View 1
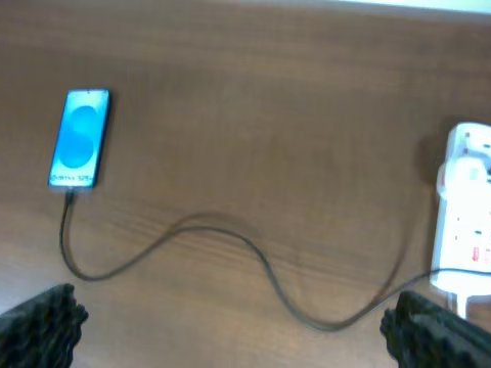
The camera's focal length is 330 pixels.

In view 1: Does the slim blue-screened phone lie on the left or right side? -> left
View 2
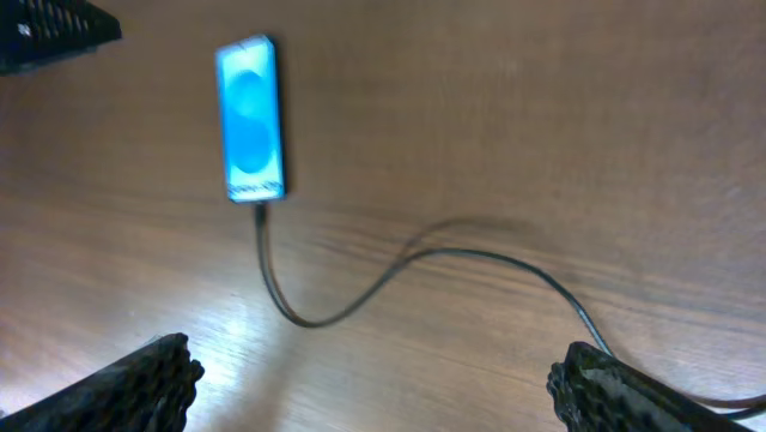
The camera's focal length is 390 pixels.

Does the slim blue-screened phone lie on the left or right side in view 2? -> left
